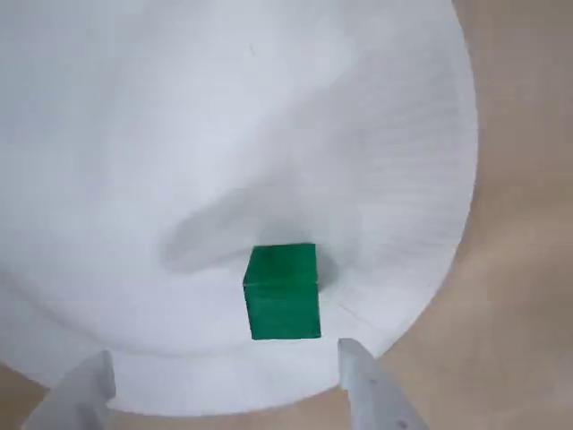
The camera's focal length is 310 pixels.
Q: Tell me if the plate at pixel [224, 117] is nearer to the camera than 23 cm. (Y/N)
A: Y.
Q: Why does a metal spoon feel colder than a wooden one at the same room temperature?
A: Metal conducts heat away from your hand faster than wood does.
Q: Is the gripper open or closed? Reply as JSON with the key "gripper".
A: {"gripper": "open"}
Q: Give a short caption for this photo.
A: Green block on a white plate
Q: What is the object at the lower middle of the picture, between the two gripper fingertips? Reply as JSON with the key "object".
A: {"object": "green block"}
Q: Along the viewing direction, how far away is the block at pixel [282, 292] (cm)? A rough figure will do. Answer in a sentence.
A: The block at pixel [282, 292] sits 10 cm from the camera.
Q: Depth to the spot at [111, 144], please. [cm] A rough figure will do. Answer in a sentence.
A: The distance from the camera to the spot at [111, 144] is 11 cm.
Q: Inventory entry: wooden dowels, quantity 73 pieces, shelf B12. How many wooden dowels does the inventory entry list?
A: The entry lists 73 pieces.
